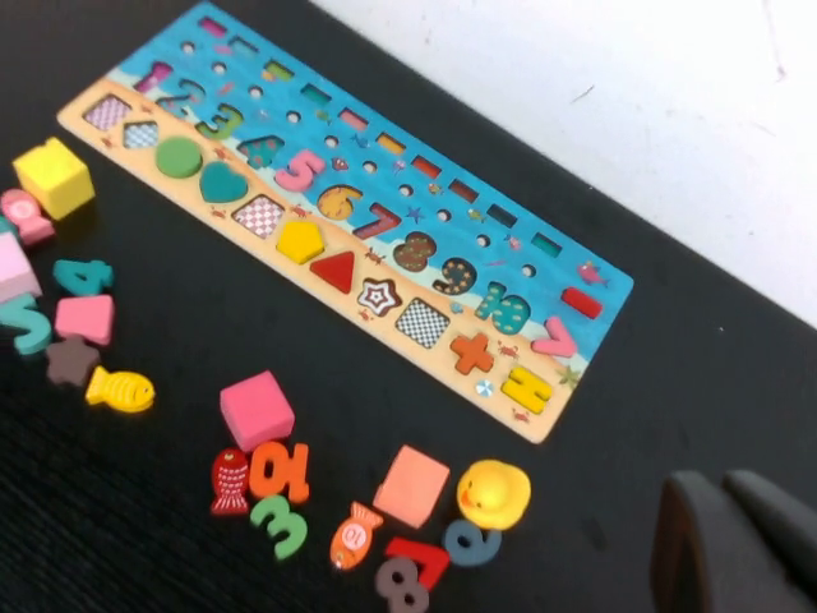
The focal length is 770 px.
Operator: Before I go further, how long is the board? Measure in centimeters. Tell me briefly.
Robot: About 46.2 centimeters, I think.
